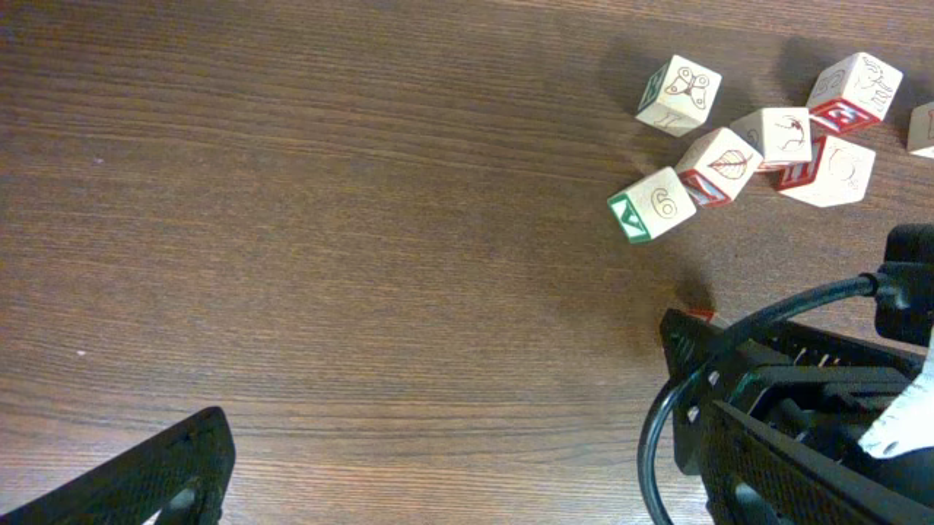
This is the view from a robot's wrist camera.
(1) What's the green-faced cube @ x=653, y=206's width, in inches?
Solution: 1.5 in
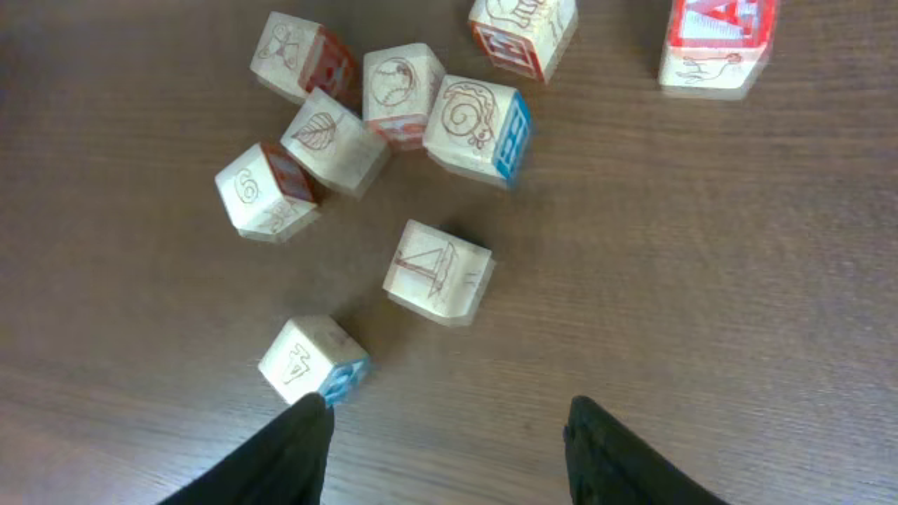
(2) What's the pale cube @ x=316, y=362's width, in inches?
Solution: 1.5 in
